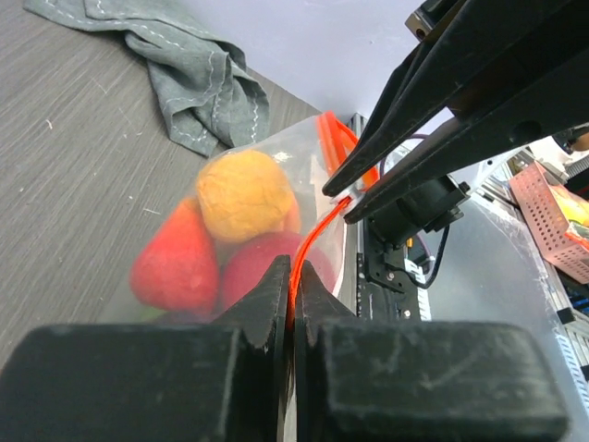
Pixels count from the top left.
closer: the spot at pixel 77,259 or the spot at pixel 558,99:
spot at pixel 558,99
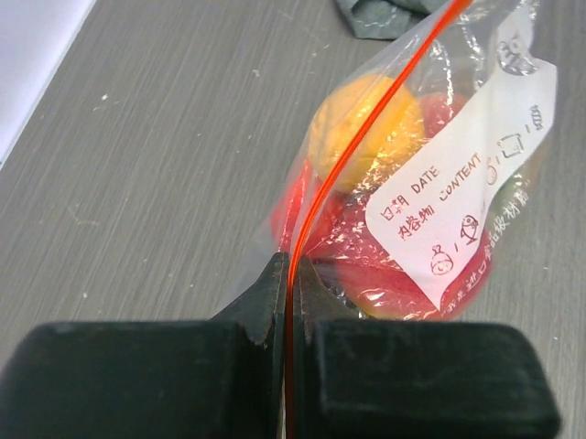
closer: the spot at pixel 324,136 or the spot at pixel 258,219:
spot at pixel 324,136
